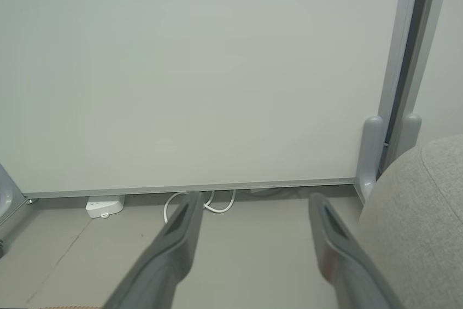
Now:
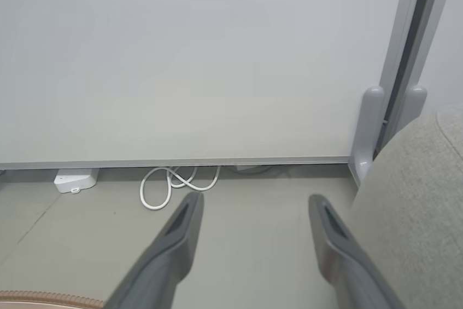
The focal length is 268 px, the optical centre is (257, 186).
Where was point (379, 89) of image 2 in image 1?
[378, 118]
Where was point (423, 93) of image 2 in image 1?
[418, 121]
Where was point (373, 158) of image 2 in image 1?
[376, 179]
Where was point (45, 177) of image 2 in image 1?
[77, 204]
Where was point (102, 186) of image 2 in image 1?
[128, 210]
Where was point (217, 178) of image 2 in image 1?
[233, 200]
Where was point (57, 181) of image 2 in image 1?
[88, 207]
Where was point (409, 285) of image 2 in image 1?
[402, 290]
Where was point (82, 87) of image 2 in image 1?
[115, 125]
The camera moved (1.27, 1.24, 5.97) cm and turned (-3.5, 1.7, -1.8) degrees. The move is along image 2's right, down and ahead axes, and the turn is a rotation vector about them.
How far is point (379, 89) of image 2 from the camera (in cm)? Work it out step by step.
Same point in image 1: (378, 118)
Lens distortion: small
With the camera's turn undone = (378, 118) rotated by (3.5, -1.7, 1.8) degrees = (373, 105)
Disparity in y = 105 - 89 = 16 px
Pixels from centre = 105 - 186 = -81 px
Depth = (focal length * move down - pixels from centre * move ahead) / disparity = (268 * 1.24 - (-81) * 5.97) / 16 = (332.32 - (-483.57)) / 16 = 815.89 / 16 = 51.0 cm
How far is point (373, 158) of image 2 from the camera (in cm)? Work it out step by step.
Same point in image 1: (376, 179)
Lens distortion: small
With the camera's turn undone = (376, 179) rotated by (3.5, -1.7, 1.8) degrees = (367, 166)
Disparity in y = 166 - 158 = 8 px, too small to triangulate
Estimated depth: about 60.5 cm
